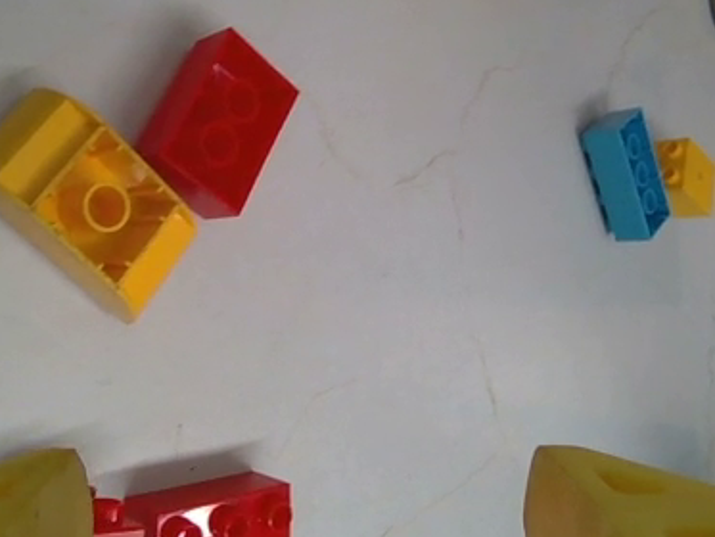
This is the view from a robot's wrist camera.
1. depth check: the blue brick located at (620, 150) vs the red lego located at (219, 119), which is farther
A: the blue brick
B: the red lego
A
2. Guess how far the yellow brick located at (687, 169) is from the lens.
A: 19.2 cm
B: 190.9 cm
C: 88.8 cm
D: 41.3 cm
D
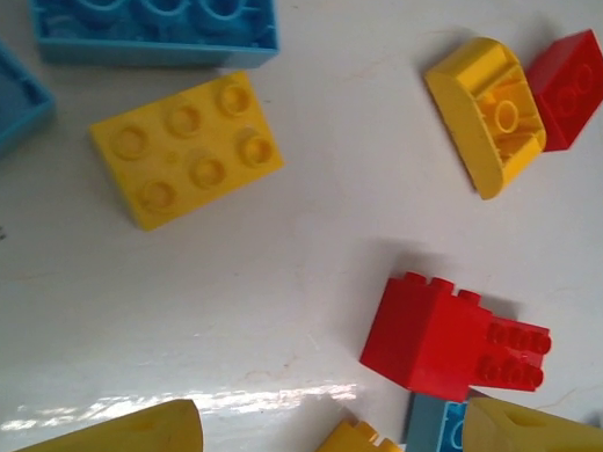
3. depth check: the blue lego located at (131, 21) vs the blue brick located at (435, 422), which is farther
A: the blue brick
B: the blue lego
A
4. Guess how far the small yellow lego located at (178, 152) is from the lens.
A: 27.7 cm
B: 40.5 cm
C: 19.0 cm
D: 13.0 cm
D
